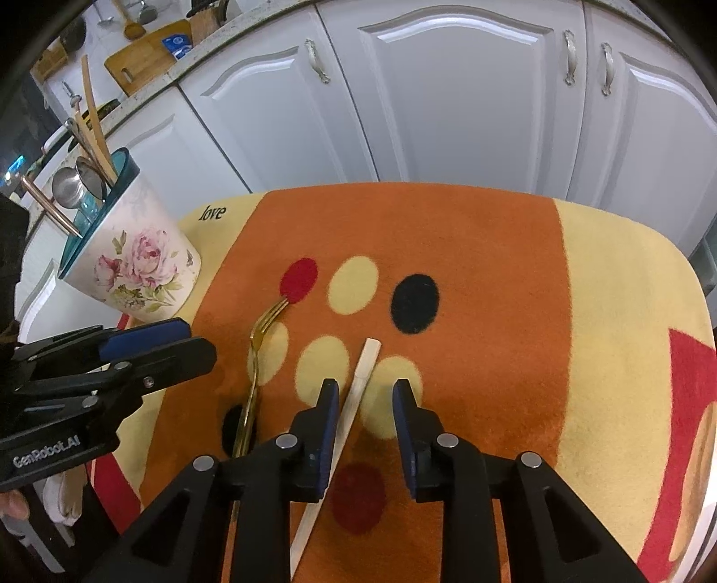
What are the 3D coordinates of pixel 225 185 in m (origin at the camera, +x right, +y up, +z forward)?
(-0.412, 0.406, 0.699)

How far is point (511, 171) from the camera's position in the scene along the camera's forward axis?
448mm

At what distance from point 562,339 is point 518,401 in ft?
0.137

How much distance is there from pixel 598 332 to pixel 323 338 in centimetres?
15.7

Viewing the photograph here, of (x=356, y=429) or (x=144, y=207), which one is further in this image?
(x=144, y=207)

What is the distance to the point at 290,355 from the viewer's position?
0.513 ft

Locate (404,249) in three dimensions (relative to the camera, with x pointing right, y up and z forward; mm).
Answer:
(27, 44, 168)

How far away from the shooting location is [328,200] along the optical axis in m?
0.214

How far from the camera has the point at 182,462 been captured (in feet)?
0.466

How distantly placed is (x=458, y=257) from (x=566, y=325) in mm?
75

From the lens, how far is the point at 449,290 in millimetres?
147

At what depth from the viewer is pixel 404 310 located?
14.9 centimetres

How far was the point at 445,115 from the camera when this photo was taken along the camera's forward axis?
0.397m

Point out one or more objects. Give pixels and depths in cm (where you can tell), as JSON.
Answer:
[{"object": "orange spotted cloth", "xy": [484, 251], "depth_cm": 15.1}, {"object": "bench", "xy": [619, 314]}]

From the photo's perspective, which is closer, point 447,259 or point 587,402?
point 587,402

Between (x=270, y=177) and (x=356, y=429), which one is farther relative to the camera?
(x=270, y=177)

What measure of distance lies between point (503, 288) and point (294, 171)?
702 millimetres

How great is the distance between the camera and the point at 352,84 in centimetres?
38.8
